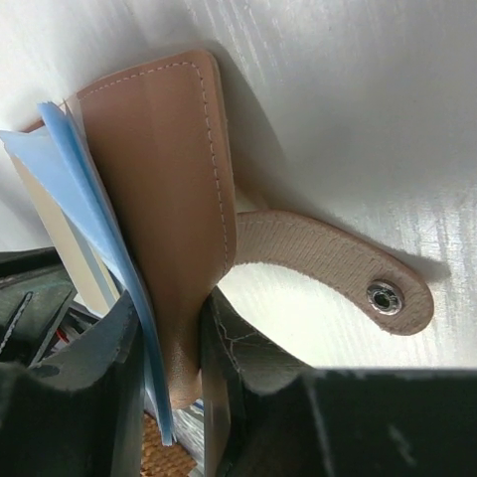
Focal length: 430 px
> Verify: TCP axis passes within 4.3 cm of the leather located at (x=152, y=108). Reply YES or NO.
NO
